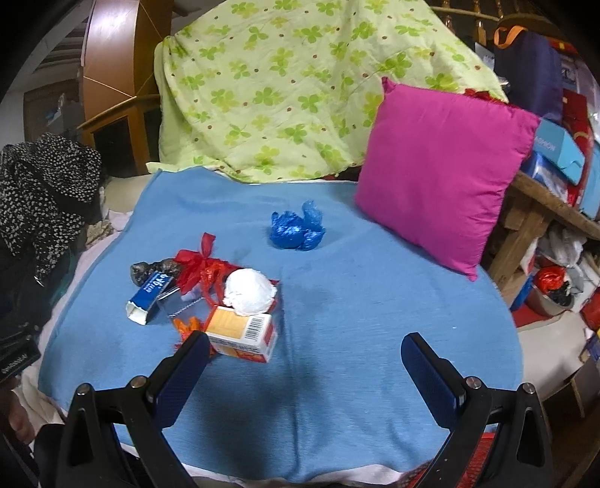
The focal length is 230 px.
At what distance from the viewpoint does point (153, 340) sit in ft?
0.954

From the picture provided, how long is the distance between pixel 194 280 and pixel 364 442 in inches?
11.85

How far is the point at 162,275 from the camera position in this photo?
0.341 metres

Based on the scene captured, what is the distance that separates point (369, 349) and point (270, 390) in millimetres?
143

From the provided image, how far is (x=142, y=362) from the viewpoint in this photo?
0.260m

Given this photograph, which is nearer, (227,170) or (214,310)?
(214,310)

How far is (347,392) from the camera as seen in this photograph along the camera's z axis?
0.815 feet

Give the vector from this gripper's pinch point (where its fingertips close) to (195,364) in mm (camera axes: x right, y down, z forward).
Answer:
(-50, 9, -39)

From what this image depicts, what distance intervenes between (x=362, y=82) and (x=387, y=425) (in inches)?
37.15

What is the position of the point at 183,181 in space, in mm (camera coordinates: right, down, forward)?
(-393, -270, 644)

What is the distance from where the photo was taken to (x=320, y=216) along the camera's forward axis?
16.80 inches

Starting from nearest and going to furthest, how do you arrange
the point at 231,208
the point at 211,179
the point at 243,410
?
the point at 243,410 < the point at 231,208 < the point at 211,179

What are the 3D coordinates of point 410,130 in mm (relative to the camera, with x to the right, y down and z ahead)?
(218, -273, 375)

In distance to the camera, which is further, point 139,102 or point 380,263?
point 139,102

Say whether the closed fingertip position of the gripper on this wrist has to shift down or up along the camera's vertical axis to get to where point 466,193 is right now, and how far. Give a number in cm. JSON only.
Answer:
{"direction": "up", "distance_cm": 16.1}

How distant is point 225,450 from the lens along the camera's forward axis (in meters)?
0.188

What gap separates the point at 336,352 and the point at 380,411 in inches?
3.92

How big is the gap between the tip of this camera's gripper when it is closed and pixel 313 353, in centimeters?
17.9

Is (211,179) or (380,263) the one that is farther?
(211,179)

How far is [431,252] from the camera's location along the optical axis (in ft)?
1.419

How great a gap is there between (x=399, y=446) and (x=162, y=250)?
0.580 m

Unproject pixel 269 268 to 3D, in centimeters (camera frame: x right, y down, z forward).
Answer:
(-6.2, 0.8, 41.3)

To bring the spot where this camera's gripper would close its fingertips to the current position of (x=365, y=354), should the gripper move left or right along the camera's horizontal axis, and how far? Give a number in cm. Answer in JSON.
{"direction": "right", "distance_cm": 8.3}

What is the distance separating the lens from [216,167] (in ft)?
2.413

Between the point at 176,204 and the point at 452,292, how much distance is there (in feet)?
2.474

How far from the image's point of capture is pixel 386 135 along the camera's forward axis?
1.419 feet

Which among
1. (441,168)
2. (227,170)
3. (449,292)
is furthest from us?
(227,170)
